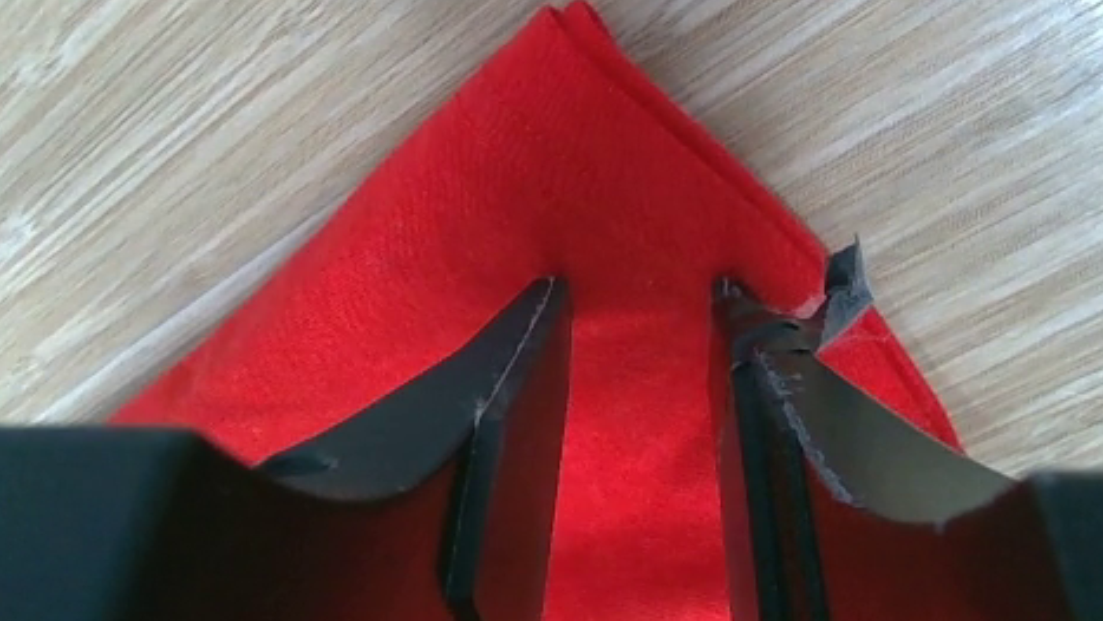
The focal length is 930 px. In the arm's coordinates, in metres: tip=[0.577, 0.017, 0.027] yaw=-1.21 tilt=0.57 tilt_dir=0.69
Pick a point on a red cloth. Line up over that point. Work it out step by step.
Red cloth: pixel (558, 166)
Going straight down, the gripper lands at: (641, 294)
Offset right in the image ≈ -0.013 m
Offset up in the image ≈ 0.022 m
Image right, in the arm's axes = (cos(yaw), sin(yaw)) = (cos(-1.21), sin(-1.21)) = (0.353, -0.936)
Image up, in the arm's axes = (-sin(yaw), cos(yaw)) = (0.936, 0.353)
Move = offset right × image right + offset up × image up = -0.013 × (0.353, -0.936) + 0.022 × (0.936, 0.353) = (0.016, 0.020) m
Target = tip + move = (0.577, 0.017) + (0.016, 0.020) = (0.593, 0.037) m
Distance to move = √(0.016² + 0.020²) = 0.026 m
Already lined up (within 0.02 m)? 0.026 ≥ 0.02, so no
